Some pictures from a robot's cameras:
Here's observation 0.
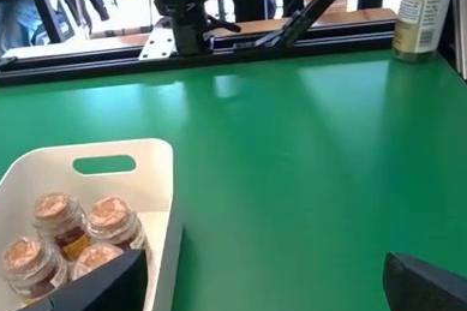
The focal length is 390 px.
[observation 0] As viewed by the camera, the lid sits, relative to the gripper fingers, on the left.
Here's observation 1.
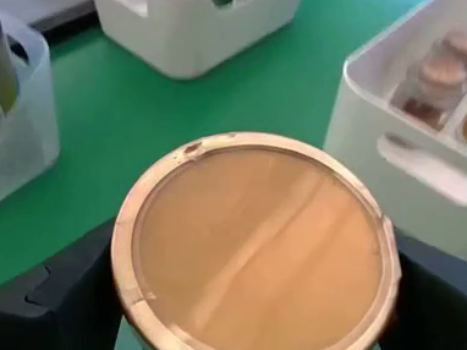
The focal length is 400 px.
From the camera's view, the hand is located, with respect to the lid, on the right.
